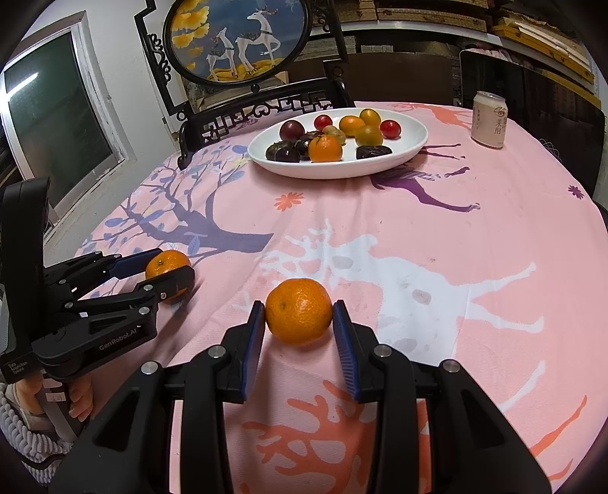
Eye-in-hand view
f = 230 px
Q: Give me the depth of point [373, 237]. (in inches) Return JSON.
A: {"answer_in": 7.4}
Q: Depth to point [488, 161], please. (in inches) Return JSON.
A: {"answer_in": 9.2}
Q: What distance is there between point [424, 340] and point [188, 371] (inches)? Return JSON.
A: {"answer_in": 5.0}
